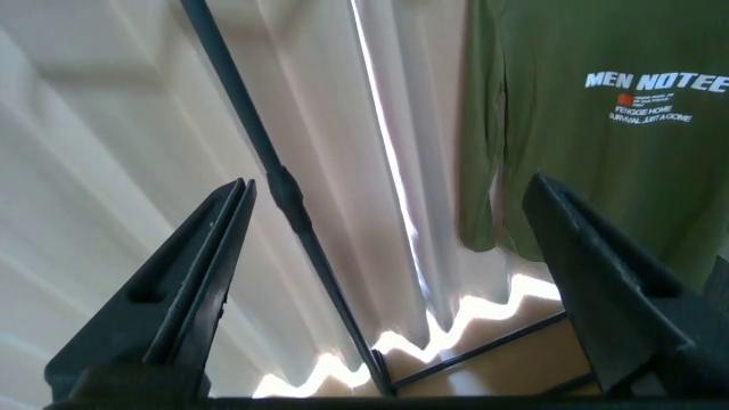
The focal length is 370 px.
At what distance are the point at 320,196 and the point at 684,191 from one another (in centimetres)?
58.4

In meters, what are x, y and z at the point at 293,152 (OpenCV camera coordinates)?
(-0.119, -0.095, 0.640)

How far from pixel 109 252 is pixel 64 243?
7.0 cm

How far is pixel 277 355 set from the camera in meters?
0.969

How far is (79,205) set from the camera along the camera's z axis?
598 millimetres

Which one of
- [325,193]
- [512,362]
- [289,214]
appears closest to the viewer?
[289,214]

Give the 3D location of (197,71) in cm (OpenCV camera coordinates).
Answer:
(-21.4, -17.7, 47.8)

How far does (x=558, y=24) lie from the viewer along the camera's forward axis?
0.468 metres

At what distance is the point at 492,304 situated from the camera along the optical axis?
3.605ft

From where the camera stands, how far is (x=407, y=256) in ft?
2.777

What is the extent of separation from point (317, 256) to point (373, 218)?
0.260 metres

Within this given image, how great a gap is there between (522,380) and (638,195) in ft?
2.048

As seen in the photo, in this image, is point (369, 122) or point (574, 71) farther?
point (369, 122)

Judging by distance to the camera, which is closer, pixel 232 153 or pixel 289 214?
pixel 289 214

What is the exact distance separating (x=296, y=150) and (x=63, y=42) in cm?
33.6

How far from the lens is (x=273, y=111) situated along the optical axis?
1.906 ft

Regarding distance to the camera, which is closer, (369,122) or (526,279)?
(369,122)

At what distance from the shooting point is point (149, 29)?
0.447 m

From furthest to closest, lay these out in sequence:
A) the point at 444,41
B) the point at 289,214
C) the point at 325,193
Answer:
1. the point at 325,193
2. the point at 444,41
3. the point at 289,214

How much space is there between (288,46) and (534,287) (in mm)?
965

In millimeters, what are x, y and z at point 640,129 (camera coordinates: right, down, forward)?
(381, -107, 499)

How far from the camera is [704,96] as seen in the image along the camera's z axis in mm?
438

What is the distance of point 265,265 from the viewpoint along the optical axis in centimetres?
78.1
